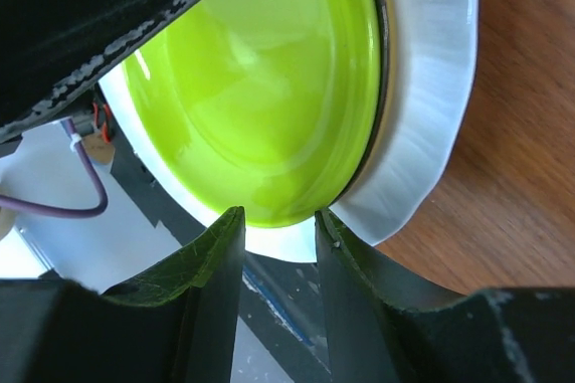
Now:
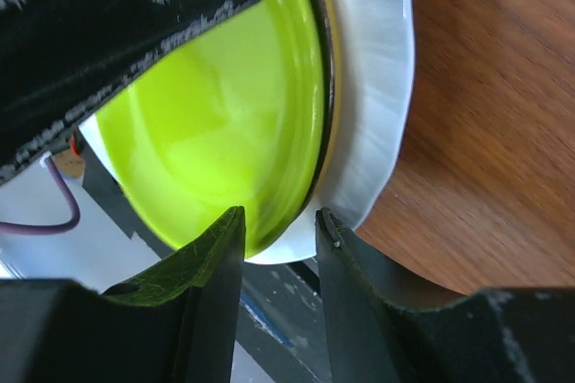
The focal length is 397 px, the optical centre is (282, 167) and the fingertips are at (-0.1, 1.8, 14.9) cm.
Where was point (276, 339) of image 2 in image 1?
[296, 336]
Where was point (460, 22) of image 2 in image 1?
[518, 28]
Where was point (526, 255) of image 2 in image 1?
[567, 271]
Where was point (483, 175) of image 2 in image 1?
[528, 186]
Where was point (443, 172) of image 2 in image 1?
[486, 181]
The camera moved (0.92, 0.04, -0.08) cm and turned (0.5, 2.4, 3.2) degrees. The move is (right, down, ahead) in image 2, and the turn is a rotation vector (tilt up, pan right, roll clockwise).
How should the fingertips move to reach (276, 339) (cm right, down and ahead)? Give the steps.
Same point in image 1: (296, 336)
Lens distortion: small
With the camera's turn undone = (296, 336) rotated by (-0.5, -2.4, -3.2) degrees = (289, 339)
Parallax in x = 289 - 276 = 13 px
Pixels from centre = 289 - 282 = 7 px
Depth = (focal length * move right - pixels from centre * move ahead) / parallax = (397 * 0.92 - 7 * (-0.08)) / 13 = (365.24 - (-0.56)) / 13 = 365.8 / 13 = 28.1 cm
Right of the camera = (x - centre x) * depth / focal length = (276 - 282) * 28.1 / 397 = -0.4 cm
Down from the camera = (y - centre y) * depth / focal length = (339 - 167) * 28.1 / 397 = 12.2 cm
Offset = (right, down, depth) - fingertips = (-0.4, 12.2, 28.1) - (-0.1, 1.8, 14.9) = (-0.3, 10.4, 13.2) cm
Between the fingers? no
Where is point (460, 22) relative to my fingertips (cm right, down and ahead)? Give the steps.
Same point in image 1: (518, 28)
Lens distortion: small
With the camera's turn undone = (518, 28) rotated by (-0.5, -2.4, -3.2) degrees = (488, 23)
Parallax in x = 488 - 460 = 28 px
Pixels from centre = 488 - 282 = 206 px
Depth = (focal length * move right - pixels from centre * move ahead) / parallax = (397 * 0.92 - 206 * (-0.08)) / 28 = (365.24 - (-16.48)) / 28 = 381.72 / 28 = 13.6 cm
Right of the camera = (x - centre x) * depth / focal length = (460 - 282) * 13.6 / 397 = 6.1 cm
Down from the camera = (y - centre y) * depth / focal length = (22 - 167) * 13.6 / 397 = -5.0 cm
Offset = (right, down, depth) - fingertips = (6.1, -5.0, 13.6) - (-0.1, 1.8, 14.9) = (6.2, -6.8, -1.3) cm
Between the fingers? no
